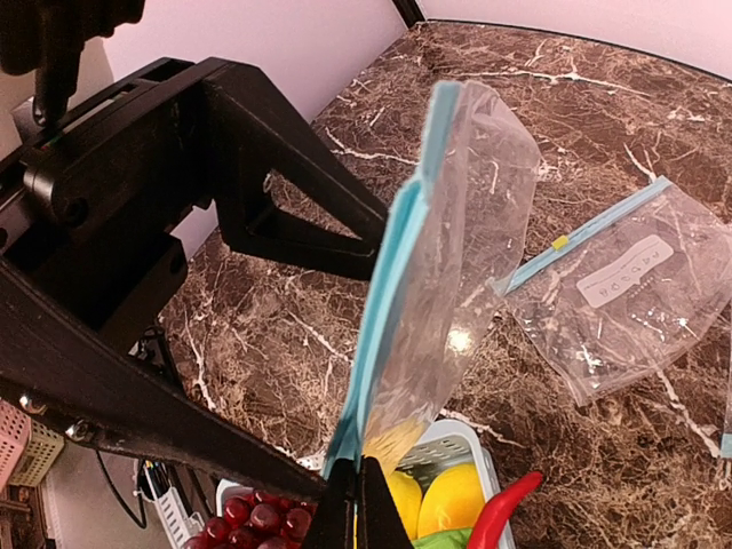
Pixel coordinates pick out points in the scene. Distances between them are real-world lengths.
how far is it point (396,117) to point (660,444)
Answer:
about 19.0 inches
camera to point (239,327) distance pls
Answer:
about 18.3 inches
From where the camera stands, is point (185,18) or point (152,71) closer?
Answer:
point (152,71)
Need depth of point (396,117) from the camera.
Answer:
about 20.0 inches
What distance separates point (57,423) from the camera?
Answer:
about 2.9 inches
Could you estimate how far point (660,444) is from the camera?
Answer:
about 7.9 inches
